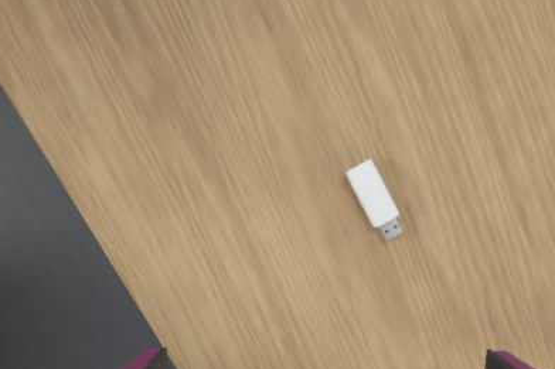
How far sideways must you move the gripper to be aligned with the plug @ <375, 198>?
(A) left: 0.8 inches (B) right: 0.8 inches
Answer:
B
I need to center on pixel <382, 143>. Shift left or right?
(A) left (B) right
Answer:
B
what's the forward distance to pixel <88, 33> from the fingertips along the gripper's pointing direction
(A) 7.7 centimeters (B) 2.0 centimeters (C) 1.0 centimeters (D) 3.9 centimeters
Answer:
D
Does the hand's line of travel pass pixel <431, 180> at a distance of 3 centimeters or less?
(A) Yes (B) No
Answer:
B
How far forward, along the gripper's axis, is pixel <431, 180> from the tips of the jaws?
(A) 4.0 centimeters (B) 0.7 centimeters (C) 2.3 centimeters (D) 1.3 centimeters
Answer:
A
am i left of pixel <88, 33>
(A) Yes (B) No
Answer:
B
